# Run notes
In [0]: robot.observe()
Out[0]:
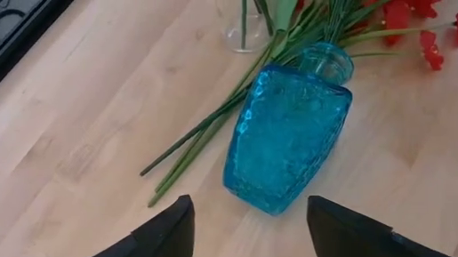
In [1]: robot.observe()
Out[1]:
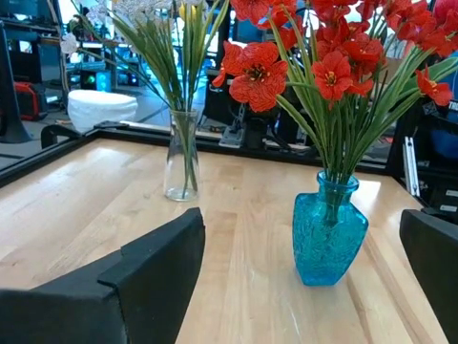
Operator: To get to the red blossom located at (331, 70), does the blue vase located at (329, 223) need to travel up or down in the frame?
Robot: up
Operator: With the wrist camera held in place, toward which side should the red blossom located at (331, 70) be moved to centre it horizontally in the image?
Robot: left
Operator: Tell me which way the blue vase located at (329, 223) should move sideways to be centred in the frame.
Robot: left
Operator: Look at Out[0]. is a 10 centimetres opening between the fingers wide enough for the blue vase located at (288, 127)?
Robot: yep
